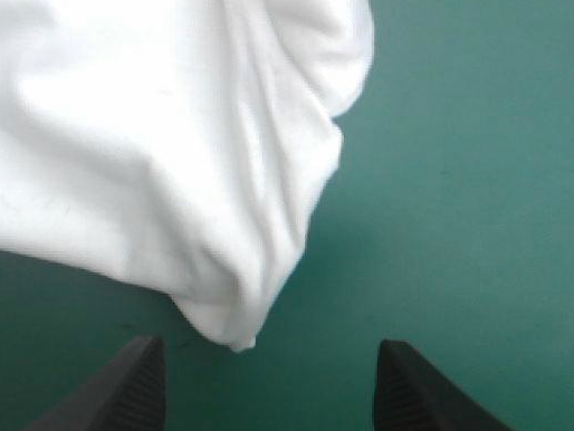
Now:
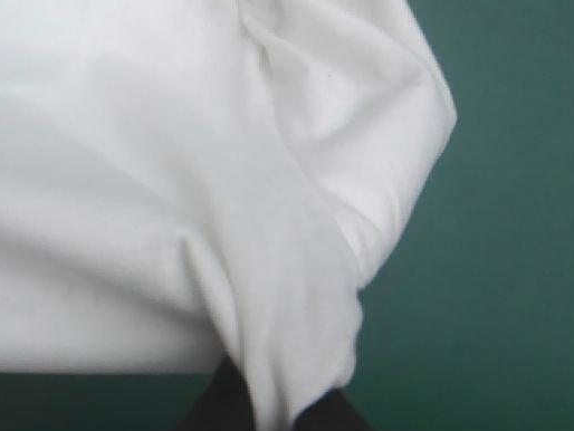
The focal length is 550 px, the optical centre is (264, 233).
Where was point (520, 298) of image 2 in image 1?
[557, 349]
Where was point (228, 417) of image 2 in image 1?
on the gripper
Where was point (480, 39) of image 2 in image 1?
out of view
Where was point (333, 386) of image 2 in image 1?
on the gripper
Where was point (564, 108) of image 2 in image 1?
out of view
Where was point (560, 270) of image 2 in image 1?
out of view
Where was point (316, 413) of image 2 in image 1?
on the gripper
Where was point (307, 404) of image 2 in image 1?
on the gripper
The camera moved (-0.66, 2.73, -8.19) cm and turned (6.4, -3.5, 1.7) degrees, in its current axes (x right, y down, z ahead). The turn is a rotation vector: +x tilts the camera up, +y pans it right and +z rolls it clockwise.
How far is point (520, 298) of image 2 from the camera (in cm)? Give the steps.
Same point in image 1: (557, 349)
Lens distortion: small
With the camera's turn undone = (557, 349) rotated by (-6.4, 3.5, -1.7) degrees = (616, 411)
Disparity in y = 411 - 298 = 113 px
Pixels from centre = 411 - 233 = 178 px
Depth = (focal length * move down - pixels from centre * move ahead) / disparity = (550 * 2.73 - 178 * (-8.19)) / 113 = (1501.5 - (-1457.82)) / 113 = 2959.32 / 113 = 26.2 cm
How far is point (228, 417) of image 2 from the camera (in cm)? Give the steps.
Same point in image 1: it moves with the camera, so can't triangulate
Estimated depth: about 8.6 cm
